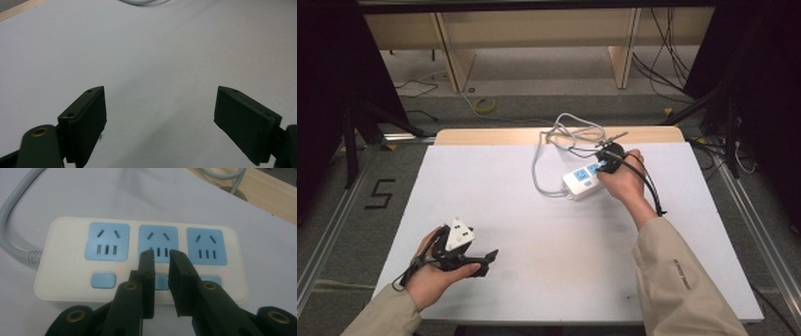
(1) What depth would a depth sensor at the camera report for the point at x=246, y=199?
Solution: ~22.2 centimeters
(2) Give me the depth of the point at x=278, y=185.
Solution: ~23.9 centimeters
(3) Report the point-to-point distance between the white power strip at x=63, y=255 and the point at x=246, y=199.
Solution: ~24.8 centimeters
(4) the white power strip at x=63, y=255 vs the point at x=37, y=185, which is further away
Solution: the point at x=37, y=185
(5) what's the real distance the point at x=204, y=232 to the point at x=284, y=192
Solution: ~20.3 centimeters
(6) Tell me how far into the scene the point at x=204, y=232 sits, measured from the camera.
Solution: ~13.6 centimeters
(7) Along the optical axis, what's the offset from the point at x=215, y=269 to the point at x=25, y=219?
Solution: ~3.3 centimeters
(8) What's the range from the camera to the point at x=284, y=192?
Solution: ~23.5 centimeters
